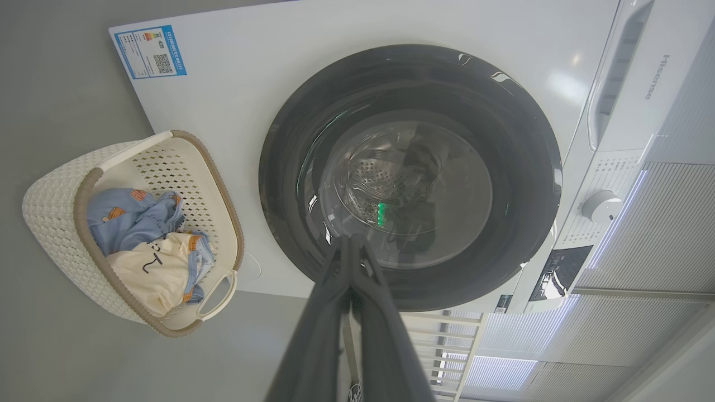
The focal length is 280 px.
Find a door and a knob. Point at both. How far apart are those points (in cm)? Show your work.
Door: at (519, 168), depth ~ 39.0 cm
Knob: at (600, 205), depth ~ 41.6 cm
Gap in the image plane ~ 15.3 cm
Depth gap = 41.6 - 39.0 = 2.6 cm
Total distance = sqrt(gap in the image plane**2 + depth gap**2) = sqrt(15.3**2 + 2.6**2) = 15.5 cm
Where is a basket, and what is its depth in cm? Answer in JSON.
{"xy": [55, 195], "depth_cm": 28.8}
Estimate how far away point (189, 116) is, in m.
0.428
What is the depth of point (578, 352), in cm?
186.2
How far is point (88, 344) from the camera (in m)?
0.373
